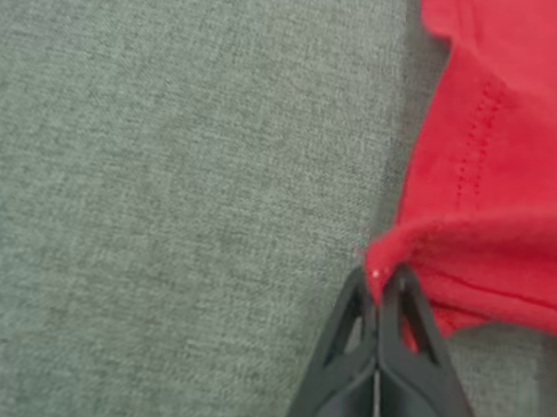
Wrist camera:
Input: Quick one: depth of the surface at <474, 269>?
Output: 12.4cm.
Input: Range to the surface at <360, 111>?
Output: 15.3cm.
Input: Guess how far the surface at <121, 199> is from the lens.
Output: 12.7cm.
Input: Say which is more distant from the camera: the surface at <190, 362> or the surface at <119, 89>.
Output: The surface at <119, 89>.
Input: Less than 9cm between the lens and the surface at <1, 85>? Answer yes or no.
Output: No.
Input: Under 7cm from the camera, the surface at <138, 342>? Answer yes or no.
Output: No.
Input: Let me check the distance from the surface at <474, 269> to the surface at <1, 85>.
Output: 11.7cm.
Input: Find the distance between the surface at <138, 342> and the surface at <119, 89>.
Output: 6.5cm.
